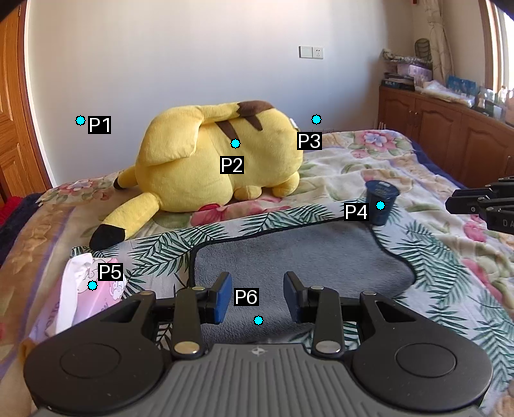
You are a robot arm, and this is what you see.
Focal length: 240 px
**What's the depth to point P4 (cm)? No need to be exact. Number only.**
37

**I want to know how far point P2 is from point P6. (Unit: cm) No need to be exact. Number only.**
36

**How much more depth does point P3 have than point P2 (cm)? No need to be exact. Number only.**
100

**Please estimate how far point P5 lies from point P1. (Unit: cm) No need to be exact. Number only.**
144

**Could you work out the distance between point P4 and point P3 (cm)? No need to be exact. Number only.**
130

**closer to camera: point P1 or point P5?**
point P5

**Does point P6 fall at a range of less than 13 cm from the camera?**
no

